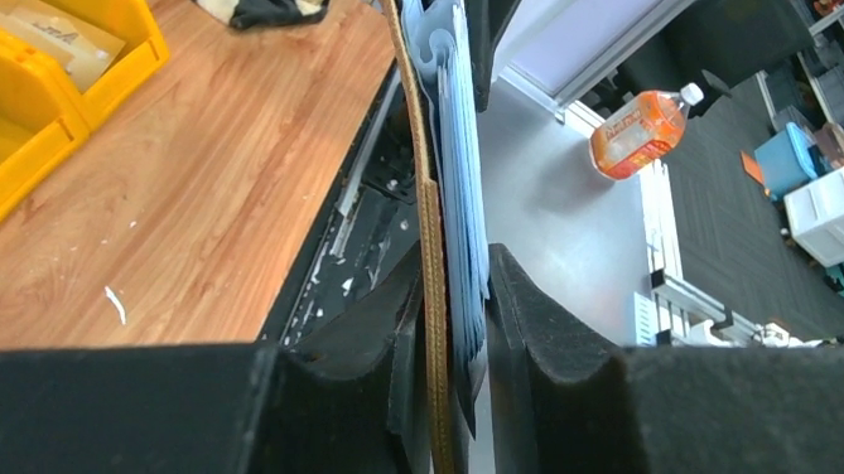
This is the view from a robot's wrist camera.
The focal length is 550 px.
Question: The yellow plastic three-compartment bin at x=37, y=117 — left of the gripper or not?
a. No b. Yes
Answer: b

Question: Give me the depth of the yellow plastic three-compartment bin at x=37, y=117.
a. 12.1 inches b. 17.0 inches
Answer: b

